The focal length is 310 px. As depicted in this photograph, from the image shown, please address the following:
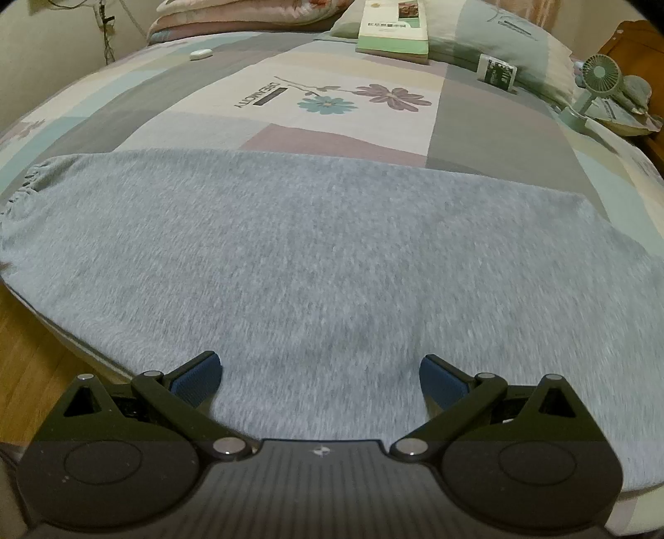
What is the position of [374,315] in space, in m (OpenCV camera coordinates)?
(0.028, 0.015, 0.166)

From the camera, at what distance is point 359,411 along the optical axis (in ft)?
0.45

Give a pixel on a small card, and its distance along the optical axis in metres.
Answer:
(498, 72), 0.455 metres

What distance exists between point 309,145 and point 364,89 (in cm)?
20.5

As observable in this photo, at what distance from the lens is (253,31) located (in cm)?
77.7

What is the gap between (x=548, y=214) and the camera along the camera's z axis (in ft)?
0.71

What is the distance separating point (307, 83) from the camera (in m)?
0.40

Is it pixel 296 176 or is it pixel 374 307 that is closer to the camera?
pixel 374 307

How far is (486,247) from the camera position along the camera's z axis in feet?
0.64

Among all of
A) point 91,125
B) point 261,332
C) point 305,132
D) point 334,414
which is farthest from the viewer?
point 91,125

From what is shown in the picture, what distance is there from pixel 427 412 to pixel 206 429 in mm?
109

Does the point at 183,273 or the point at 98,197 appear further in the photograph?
the point at 98,197

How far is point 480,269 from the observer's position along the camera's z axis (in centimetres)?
18.5

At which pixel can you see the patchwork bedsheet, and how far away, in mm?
(348,99), 360 mm

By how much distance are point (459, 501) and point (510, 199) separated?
249 mm

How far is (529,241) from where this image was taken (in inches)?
7.86

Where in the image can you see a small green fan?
[598, 78]

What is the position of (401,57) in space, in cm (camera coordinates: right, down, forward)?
(17.4, -51.1, 53.7)

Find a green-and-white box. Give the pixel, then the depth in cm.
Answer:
(394, 29), 53.1 cm

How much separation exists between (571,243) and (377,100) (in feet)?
0.99

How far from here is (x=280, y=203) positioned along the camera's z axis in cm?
21.4
